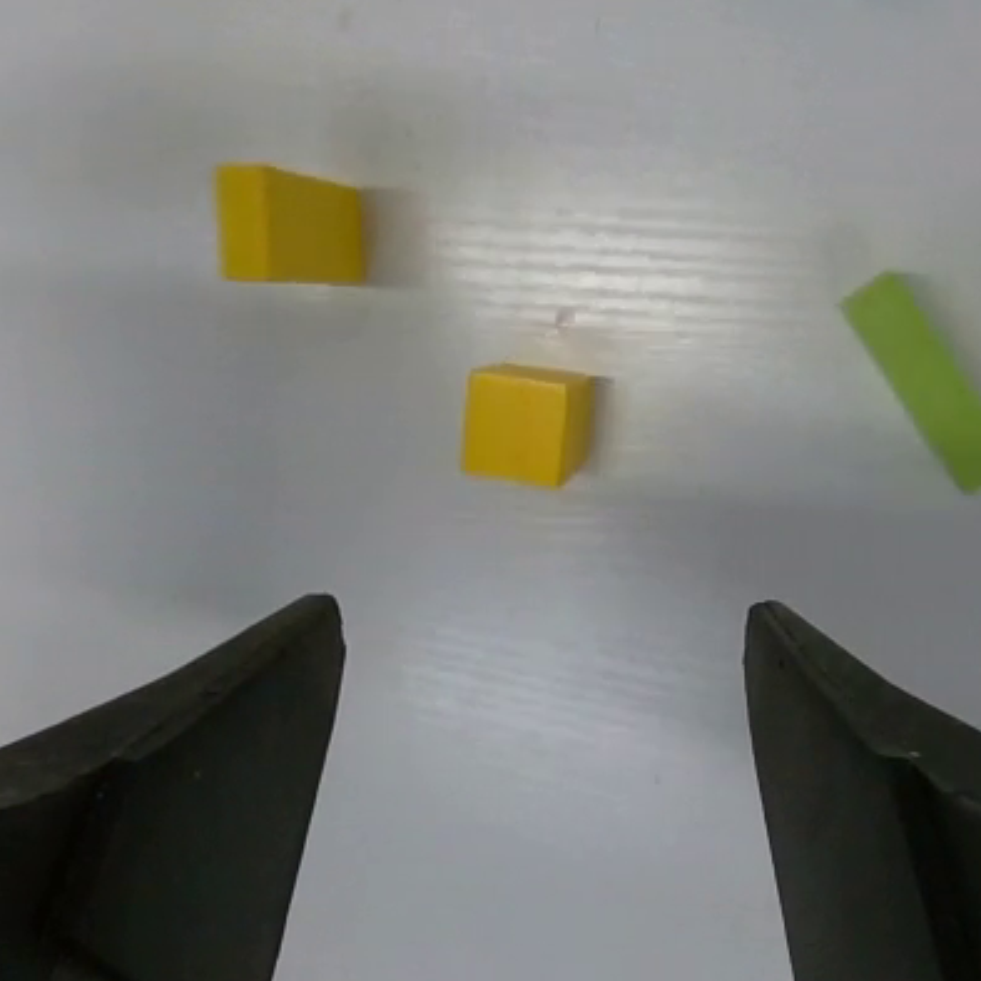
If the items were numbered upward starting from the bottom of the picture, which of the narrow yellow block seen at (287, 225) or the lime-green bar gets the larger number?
the narrow yellow block
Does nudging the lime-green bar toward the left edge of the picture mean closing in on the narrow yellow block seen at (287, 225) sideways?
yes
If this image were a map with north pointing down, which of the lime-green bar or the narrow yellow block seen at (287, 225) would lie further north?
the lime-green bar
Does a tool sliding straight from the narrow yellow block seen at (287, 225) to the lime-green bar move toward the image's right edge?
yes
